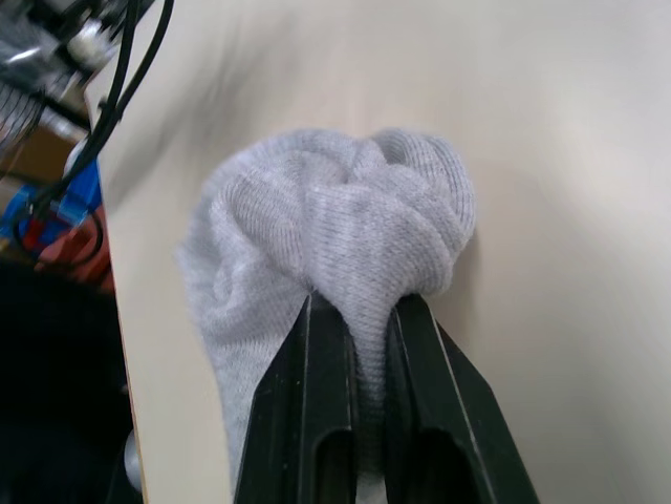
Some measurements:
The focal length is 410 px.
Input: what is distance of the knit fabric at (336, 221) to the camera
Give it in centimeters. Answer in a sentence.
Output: The camera is separated from the knit fabric at (336, 221) by 7.4 centimeters.
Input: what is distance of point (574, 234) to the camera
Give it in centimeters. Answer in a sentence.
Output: The camera is separated from point (574, 234) by 11.0 centimeters.
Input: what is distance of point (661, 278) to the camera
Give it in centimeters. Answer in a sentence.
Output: The camera is separated from point (661, 278) by 9.6 centimeters.
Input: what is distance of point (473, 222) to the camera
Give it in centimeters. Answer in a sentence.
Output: The camera is separated from point (473, 222) by 9.6 centimeters.
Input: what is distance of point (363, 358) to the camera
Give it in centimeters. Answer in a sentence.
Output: The camera is separated from point (363, 358) by 6.8 centimeters.
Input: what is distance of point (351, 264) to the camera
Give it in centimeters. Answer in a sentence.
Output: The camera is separated from point (351, 264) by 7.1 centimeters.
